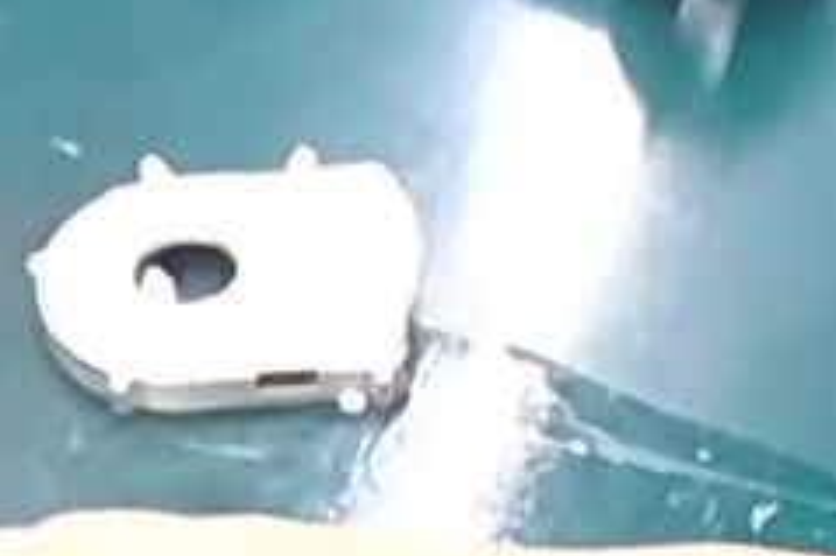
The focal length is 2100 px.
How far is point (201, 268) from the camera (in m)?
0.47
